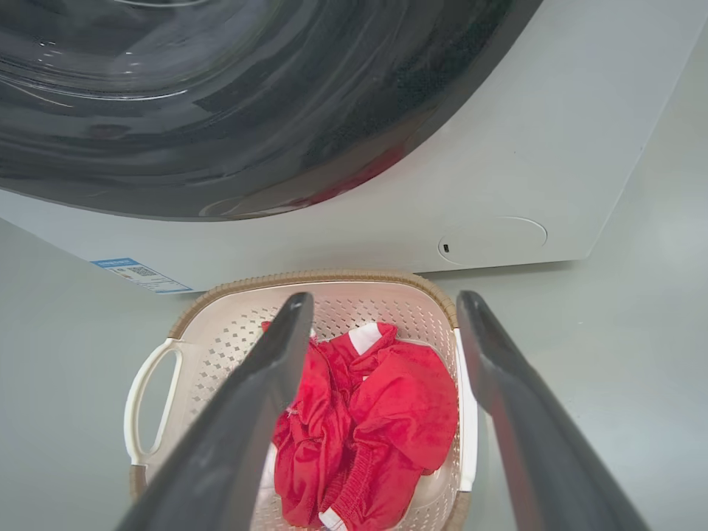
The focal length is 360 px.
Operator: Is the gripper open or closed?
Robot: Open
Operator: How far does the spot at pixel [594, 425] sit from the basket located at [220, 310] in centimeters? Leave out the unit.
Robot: 40.6
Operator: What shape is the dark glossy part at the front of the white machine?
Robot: Round
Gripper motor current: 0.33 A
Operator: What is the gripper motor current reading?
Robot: 0.33 A
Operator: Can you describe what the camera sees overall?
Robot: A light-coloured basket with red and white clothing in it sits on a pale grey floor, in front of a white machine with a large dark round door. Two grey gripper fingers reach in from the bottom of the view, over the basket.
